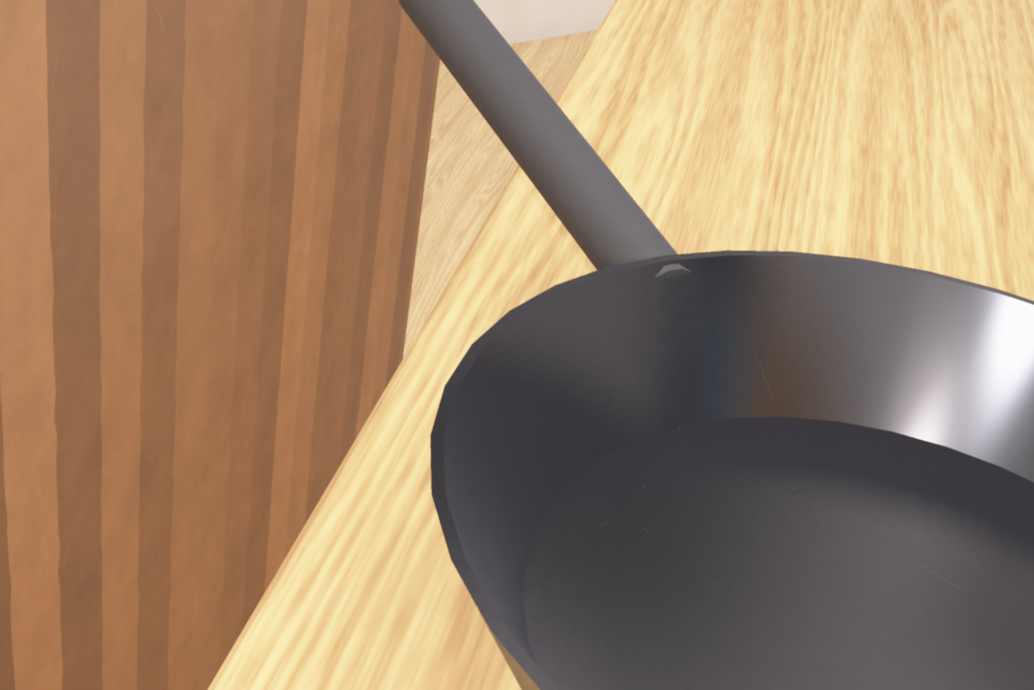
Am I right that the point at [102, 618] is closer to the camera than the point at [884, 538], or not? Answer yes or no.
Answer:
No
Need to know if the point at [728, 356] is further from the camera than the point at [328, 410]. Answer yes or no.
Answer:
No
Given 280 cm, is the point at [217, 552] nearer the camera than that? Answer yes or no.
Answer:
Yes
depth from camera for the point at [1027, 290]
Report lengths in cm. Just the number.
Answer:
53.0
